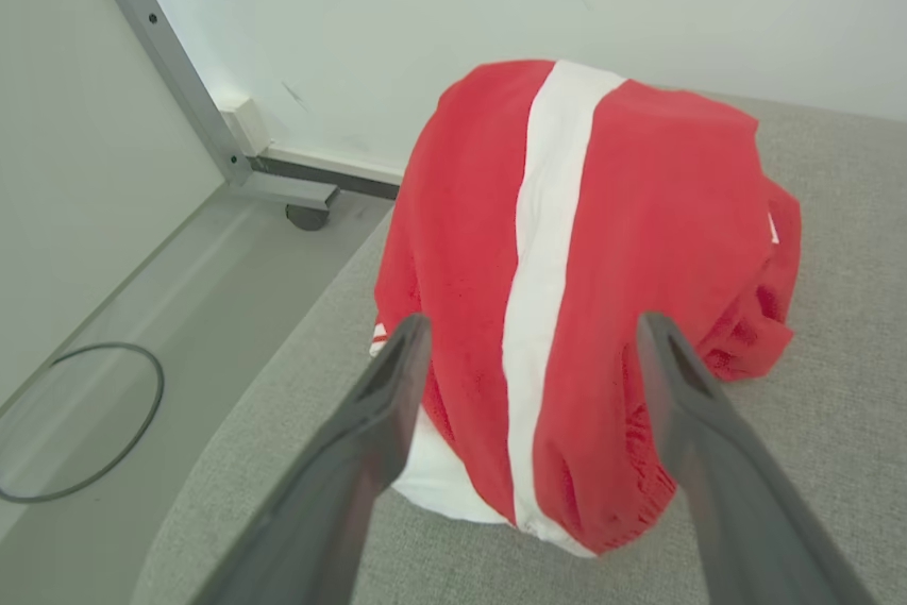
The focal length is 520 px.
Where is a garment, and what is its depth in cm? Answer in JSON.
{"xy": [591, 207], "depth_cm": 18.6}
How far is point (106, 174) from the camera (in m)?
0.635
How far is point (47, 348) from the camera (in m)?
0.611
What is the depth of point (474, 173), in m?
0.235
